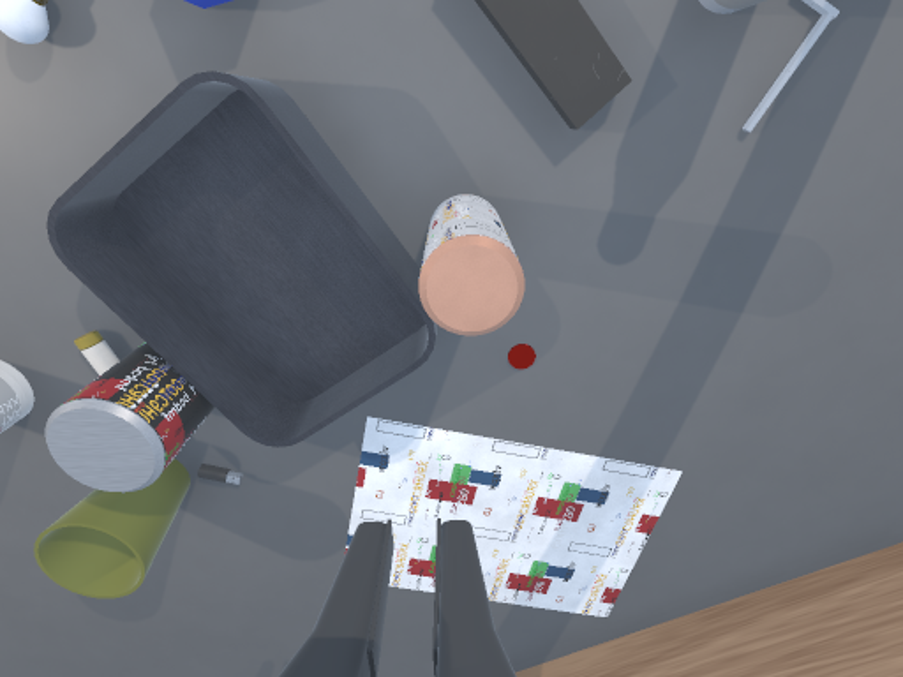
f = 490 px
Input: Which way and how far, horizontally and vertically, to line the fingers up with the can at (470, 268)? [inches]
Output: right: 0.7 and up: 0.7
Input: Is the separation between the block at (559, 53) and the tool tip below 26 inches?
Output: yep
Input: Is the can at (126, 424) beyond where the jaws end up after a 5 inches advance along their pointing direction?
Output: yep
